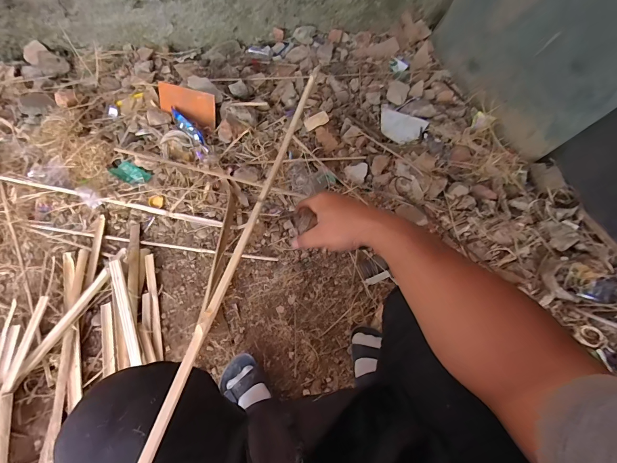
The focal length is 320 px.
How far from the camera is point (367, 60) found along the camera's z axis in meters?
1.23

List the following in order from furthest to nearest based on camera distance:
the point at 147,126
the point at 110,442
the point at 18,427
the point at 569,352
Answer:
the point at 147,126
the point at 18,427
the point at 110,442
the point at 569,352

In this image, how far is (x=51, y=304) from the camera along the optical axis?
0.81 meters

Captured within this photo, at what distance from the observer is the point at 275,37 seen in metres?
1.27

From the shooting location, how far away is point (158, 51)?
3.947ft

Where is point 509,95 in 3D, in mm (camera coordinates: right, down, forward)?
(628, -424, 990)

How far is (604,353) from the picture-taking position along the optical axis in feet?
2.30

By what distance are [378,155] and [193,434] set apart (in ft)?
2.81

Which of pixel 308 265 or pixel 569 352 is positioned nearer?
pixel 569 352

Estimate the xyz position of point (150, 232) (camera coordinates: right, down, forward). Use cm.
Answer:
(-45.4, 0.4, 90.9)

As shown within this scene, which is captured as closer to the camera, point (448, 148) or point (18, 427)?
point (18, 427)

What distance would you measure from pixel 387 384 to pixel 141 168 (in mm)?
901

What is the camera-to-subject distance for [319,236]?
0.41 metres

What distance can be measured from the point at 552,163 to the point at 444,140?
1.037 ft

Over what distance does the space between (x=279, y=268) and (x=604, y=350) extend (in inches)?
30.55

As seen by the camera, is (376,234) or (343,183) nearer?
(376,234)

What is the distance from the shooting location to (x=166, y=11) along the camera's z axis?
45.20 inches

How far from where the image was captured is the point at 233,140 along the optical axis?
3.226 ft

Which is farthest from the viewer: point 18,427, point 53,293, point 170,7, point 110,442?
point 170,7

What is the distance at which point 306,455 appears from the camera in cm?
29.1

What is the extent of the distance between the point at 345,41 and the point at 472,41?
0.47m

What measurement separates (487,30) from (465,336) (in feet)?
3.79

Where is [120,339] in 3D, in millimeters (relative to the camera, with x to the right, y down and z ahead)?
(-448, 258, 757)
